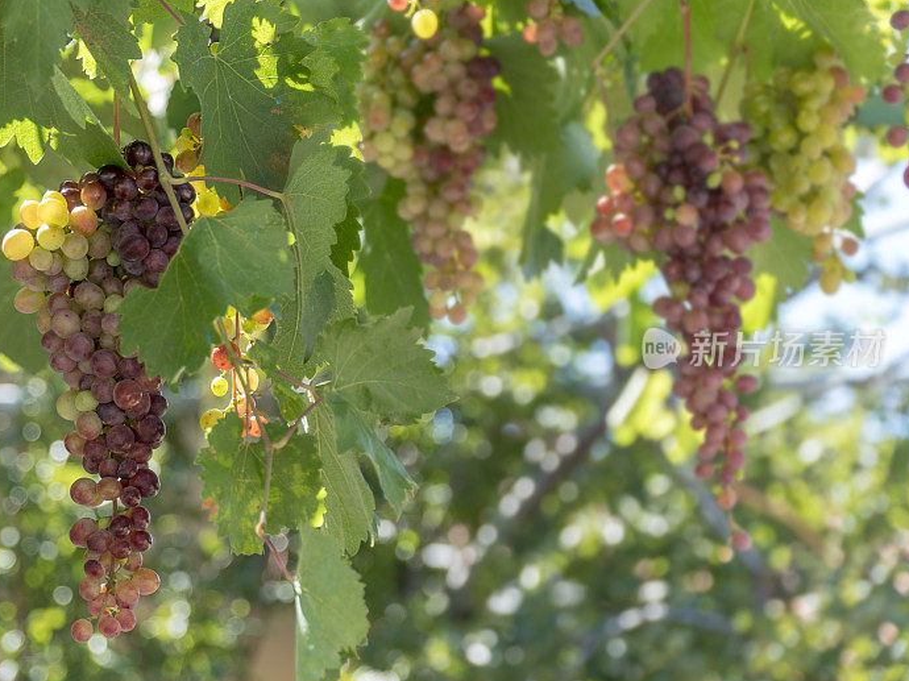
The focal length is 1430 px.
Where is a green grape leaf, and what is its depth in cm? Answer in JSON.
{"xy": [207, 286], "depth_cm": 75.7}
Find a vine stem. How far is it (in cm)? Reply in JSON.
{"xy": [157, 154], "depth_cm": 81.1}
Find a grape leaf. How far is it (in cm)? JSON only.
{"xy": [312, 249], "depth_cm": 83.5}
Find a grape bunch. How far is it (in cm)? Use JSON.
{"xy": [92, 362], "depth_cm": 78.5}
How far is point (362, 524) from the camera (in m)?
0.870
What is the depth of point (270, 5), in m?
0.859
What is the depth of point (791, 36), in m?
1.185
